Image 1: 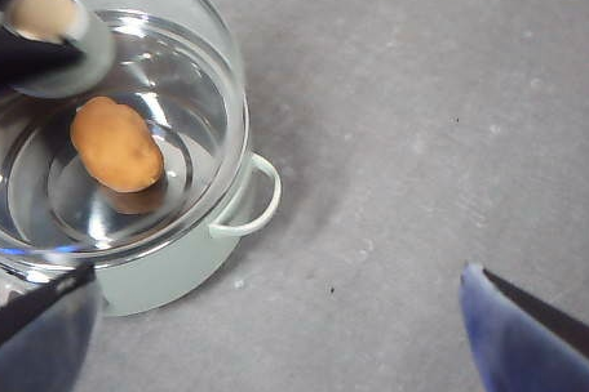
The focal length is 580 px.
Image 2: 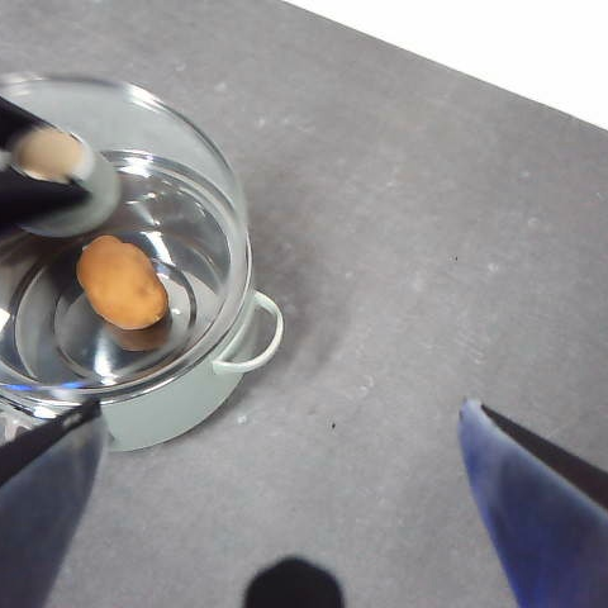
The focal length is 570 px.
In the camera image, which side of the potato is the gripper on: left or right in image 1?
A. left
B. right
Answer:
B.
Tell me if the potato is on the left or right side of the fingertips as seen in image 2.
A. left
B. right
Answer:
A.
